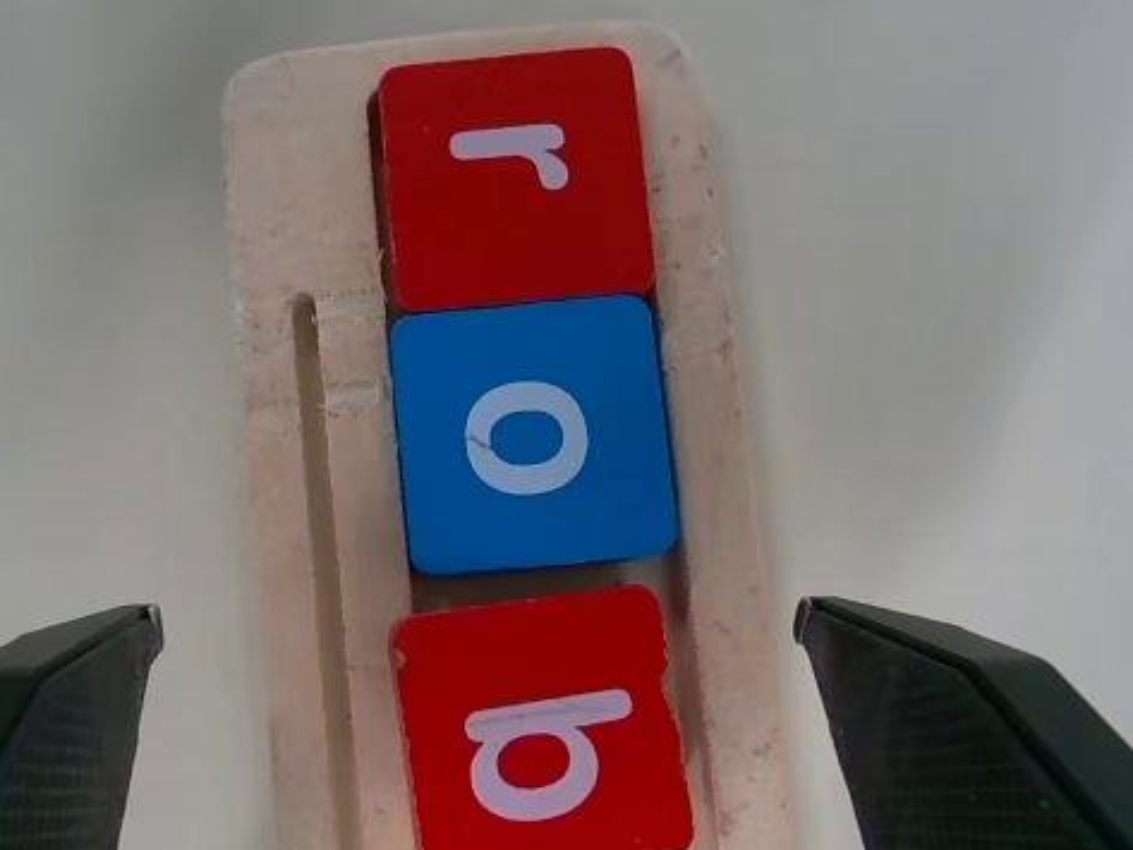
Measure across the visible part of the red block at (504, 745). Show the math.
True size ~ 3.2 cm
Opposite edges: (409, 759), (675, 721)
Size in the image = sqrt((675 - 409)**2 + (759 - 721)**2) = 269 px
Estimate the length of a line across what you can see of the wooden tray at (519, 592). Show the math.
True size ~ 6.5 cm
Opposite edges: (263, 615), (761, 571)
Size in the image = sqrt((761 - 263)**2 + (615 - 571)**2) = 500 px
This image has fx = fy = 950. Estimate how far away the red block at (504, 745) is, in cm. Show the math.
Distance = focal length * true size / size in the image = 950 * 3.2 / 269 = 11.3 cm
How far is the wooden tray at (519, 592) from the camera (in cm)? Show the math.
Distance = focal length * true size / size in the image = 950 * 6.5 / 500 = 12.3 cm
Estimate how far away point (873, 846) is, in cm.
8.9
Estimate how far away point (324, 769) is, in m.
0.12
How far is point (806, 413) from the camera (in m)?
0.13
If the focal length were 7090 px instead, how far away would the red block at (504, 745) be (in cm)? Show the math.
Distance = focal length * true size / size in the image = 7090 * 3.2 / 269 = 84.3 cm
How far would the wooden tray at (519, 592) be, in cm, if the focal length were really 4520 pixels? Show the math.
Distance = focal length * true size / size in the image = 4520 * 6.5 / 500 = 58.8 cm
